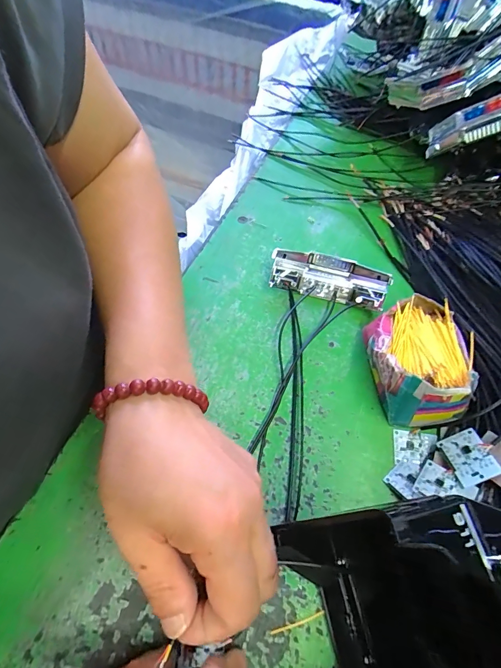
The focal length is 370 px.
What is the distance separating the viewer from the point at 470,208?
34.2 cm

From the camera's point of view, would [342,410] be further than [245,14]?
No

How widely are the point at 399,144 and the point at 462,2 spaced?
0.15m

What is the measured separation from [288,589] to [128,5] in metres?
0.99

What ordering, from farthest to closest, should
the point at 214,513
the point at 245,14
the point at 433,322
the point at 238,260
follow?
the point at 245,14
the point at 238,260
the point at 433,322
the point at 214,513

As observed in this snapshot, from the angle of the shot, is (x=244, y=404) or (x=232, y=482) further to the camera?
(x=244, y=404)

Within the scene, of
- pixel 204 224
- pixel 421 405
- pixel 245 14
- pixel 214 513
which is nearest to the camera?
pixel 214 513

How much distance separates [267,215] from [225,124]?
63.6 centimetres

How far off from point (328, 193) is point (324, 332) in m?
0.16

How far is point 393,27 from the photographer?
40.4 centimetres

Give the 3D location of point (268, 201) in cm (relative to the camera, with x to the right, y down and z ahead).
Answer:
(1.8, -13.4, 37.1)

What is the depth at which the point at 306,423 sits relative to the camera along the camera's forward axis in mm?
264

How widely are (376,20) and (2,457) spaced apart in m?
0.51

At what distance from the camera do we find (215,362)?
284 millimetres

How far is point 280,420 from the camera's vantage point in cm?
26.3

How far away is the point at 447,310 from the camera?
0.915 feet

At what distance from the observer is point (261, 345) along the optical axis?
0.29m

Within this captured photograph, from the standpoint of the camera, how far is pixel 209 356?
286 mm

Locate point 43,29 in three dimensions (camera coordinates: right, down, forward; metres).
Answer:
(-0.091, -0.134, 0.161)

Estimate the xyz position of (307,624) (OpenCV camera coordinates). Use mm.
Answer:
(33, 166, 209)

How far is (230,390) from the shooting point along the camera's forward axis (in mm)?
272

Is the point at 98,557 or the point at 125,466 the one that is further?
the point at 98,557

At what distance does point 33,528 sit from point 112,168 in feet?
0.76
